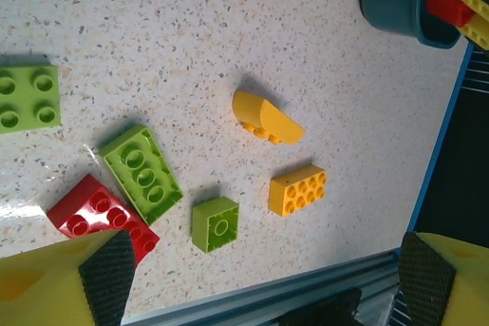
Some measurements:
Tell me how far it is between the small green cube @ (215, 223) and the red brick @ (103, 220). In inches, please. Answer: 3.6 in.
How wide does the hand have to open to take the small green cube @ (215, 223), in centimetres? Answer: 3.7 cm.
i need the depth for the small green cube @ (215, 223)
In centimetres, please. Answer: 28.0 cm.
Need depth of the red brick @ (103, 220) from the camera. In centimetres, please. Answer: 21.1 cm.
